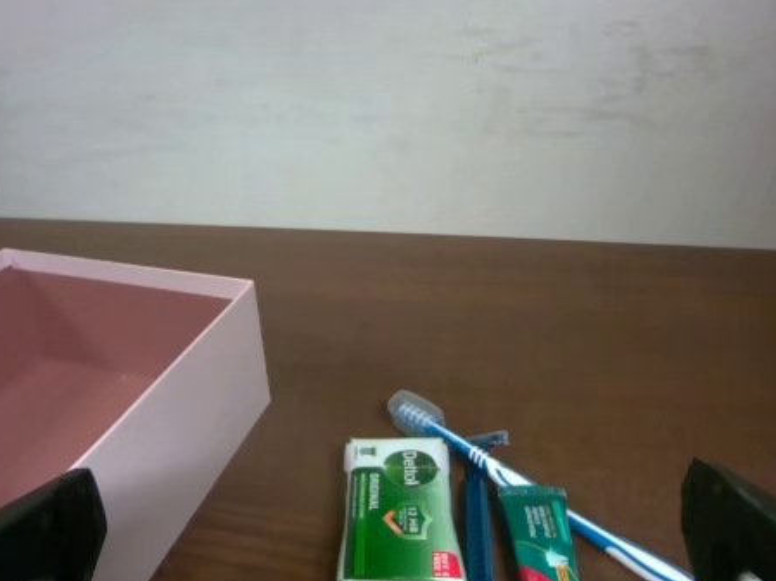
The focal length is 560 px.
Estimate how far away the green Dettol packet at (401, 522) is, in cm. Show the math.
Real span ≈ 4.8 cm
Endpoints: (346, 522), (451, 522)
Span in the image = 451 - 346 = 105 px
Distance = focal length · real span / span in the image = 560 · 4.8 / 105 = 25.6 cm
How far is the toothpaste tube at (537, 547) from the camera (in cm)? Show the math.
Real span ≈ 2.7 cm
Endpoints: (515, 551), (571, 541)
Span in the image = √((571 - 515)² + (551 - 541)²) = 57 px
Distance = focal length · real span / span in the image = 560 · 2.7 / 57 = 26.5 cm
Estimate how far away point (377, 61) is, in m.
0.55
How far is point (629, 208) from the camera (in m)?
0.59
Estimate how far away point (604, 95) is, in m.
0.54
